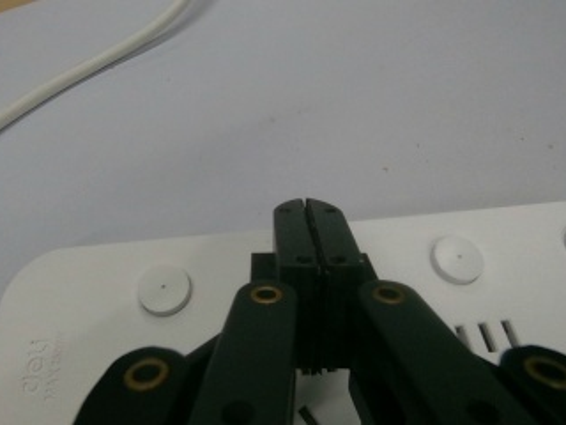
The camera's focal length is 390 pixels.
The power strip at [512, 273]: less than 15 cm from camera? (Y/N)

Y.

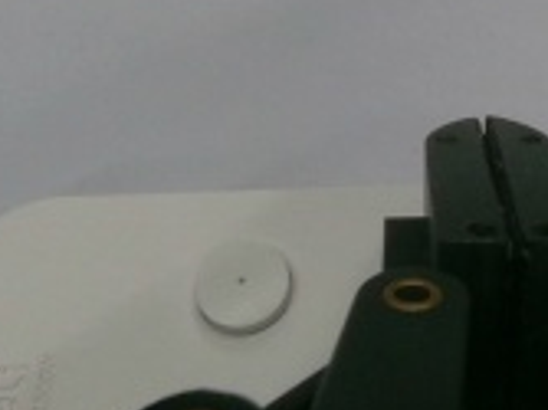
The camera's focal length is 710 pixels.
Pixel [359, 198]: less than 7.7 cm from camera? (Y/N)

N.

